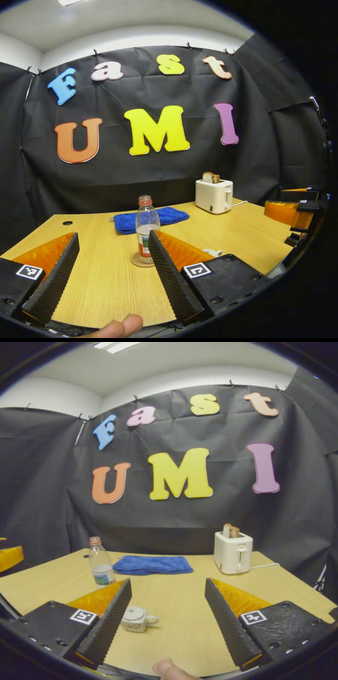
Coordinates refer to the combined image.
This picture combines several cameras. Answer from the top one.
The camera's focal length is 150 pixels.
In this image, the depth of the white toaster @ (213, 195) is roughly 68 cm.
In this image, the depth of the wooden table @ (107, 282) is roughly 24 cm.
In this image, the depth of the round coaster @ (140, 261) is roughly 33 cm.
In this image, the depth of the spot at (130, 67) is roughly 78 cm.
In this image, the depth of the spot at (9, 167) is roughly 42 cm.
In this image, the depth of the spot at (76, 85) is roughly 69 cm.
